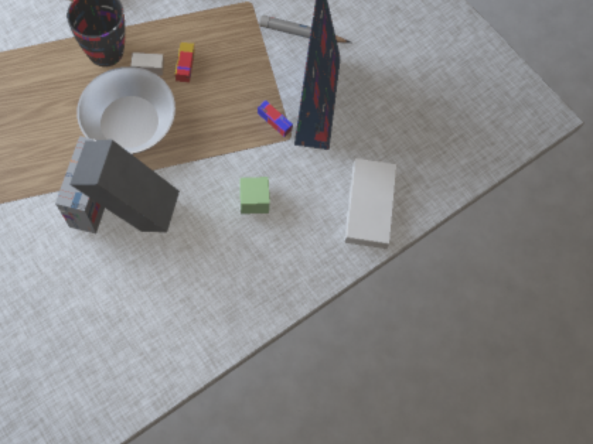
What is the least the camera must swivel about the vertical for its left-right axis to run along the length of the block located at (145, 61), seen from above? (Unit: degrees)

2 deg

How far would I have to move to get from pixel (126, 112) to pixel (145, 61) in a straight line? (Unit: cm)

8 centimetres

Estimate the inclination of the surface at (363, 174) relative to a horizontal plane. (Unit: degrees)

0 deg

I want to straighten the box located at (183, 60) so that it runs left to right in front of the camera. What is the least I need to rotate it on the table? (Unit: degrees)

84 deg

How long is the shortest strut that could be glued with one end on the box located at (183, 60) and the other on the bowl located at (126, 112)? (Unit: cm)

3 centimetres

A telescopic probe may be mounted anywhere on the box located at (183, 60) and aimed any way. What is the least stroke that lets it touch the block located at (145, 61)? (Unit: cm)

2 centimetres

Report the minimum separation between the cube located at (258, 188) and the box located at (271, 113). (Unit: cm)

8 centimetres

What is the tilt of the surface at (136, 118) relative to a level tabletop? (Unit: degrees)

0 deg

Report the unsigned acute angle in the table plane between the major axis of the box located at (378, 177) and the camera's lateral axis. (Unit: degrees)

82 deg

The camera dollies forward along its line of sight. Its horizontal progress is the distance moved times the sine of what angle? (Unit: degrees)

20 deg

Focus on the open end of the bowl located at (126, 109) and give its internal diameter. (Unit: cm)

13 centimetres

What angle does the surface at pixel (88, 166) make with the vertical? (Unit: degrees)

58 deg

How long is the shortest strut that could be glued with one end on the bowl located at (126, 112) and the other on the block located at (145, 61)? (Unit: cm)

2 centimetres

